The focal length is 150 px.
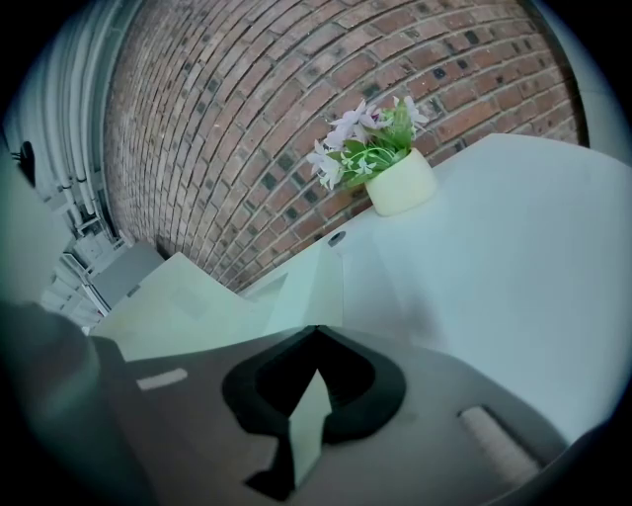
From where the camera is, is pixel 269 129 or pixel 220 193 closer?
pixel 269 129

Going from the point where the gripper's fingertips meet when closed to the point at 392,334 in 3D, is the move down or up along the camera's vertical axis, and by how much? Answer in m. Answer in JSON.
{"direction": "down", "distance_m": 0.021}

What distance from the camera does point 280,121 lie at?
0.300 metres

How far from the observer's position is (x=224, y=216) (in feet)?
1.700

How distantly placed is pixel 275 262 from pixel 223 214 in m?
0.275

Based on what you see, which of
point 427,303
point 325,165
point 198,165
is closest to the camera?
point 427,303

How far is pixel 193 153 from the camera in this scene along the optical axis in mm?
384

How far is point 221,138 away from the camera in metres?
0.345

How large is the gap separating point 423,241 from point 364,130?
184 mm

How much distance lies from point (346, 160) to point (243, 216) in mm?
422

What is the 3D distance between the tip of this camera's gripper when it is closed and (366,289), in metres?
0.103

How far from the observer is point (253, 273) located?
26.71 inches

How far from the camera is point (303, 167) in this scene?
36.2cm

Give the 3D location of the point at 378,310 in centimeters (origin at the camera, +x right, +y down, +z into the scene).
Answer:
(6.7, 6.3, 14.6)

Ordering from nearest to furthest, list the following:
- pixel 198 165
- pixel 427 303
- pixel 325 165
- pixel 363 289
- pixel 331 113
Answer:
pixel 427 303
pixel 363 289
pixel 325 165
pixel 331 113
pixel 198 165

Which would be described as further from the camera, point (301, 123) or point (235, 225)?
point (235, 225)

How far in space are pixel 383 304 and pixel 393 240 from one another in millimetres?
104

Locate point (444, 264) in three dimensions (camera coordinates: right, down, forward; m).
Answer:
(0.130, 0.013, 0.123)

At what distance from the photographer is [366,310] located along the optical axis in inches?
6.15

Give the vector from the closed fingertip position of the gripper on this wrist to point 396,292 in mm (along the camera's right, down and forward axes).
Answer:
(94, -10, 40)

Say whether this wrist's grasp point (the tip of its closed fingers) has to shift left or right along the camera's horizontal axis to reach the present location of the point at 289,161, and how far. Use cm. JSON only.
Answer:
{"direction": "left", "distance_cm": 6.1}

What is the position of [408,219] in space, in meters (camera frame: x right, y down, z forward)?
(0.147, -0.050, 0.213)

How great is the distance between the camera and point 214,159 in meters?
0.388

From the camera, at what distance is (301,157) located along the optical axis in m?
0.348

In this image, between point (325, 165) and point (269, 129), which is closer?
point (325, 165)

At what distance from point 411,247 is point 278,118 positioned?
1.346ft

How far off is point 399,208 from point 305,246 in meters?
0.340
